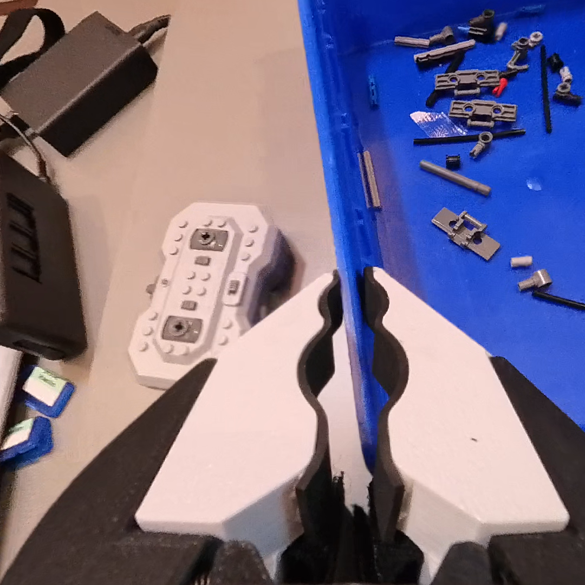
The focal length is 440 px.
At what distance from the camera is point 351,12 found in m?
0.28

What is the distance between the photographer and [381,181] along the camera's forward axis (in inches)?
10.03

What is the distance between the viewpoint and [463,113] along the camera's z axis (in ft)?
0.82

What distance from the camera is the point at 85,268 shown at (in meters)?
0.32

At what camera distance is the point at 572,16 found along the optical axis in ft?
0.86

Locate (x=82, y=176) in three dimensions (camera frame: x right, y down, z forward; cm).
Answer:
(-14.9, -8.3, 35.6)

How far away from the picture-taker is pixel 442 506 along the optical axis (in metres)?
0.06

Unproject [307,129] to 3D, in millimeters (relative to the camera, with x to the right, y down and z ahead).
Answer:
(14, -104, 292)

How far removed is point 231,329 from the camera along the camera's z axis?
0.727 ft

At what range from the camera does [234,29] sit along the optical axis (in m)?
0.35

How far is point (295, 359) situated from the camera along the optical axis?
9.4cm
